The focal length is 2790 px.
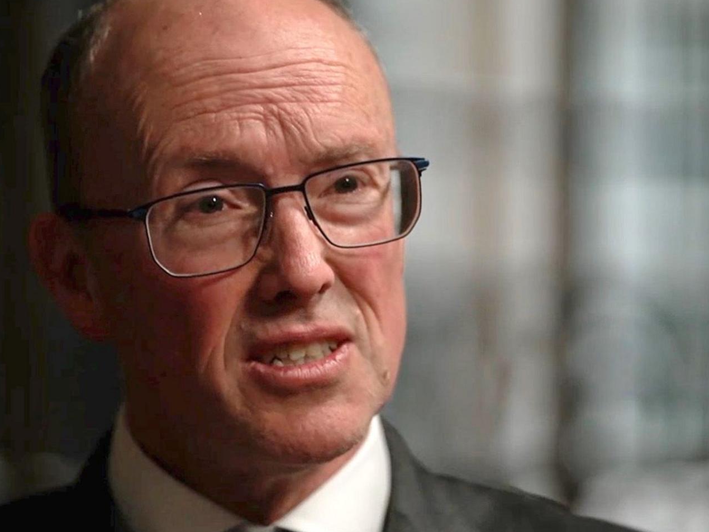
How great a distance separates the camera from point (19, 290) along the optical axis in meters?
5.58

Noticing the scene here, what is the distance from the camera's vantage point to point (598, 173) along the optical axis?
6.53 meters

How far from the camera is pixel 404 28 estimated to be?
639 centimetres

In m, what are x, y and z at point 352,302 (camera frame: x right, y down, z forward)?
(0.00, 0.04, 3.15)

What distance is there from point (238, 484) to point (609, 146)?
11.0ft

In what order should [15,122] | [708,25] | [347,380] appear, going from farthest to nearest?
1. [708,25]
2. [15,122]
3. [347,380]

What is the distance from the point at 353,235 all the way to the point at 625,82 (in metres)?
3.50

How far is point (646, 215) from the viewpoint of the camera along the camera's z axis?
6542 millimetres

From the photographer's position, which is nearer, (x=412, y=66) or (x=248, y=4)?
(x=248, y=4)

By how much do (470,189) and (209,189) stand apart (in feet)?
11.1

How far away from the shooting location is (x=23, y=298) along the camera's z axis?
558 cm

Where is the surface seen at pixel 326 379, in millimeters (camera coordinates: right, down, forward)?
(-31, 125, 3057)

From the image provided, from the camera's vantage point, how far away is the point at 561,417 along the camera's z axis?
21.1ft

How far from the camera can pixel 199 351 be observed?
3.14 meters

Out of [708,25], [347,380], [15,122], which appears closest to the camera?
[347,380]

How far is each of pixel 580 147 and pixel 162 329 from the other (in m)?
3.43

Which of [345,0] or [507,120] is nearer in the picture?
[345,0]

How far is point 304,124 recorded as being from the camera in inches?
123

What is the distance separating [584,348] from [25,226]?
1501 mm

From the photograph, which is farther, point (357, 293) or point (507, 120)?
point (507, 120)

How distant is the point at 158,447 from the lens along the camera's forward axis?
11.3ft

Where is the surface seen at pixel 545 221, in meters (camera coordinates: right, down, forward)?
(0.44, -0.10, 6.49)

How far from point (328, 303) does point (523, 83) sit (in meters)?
3.47
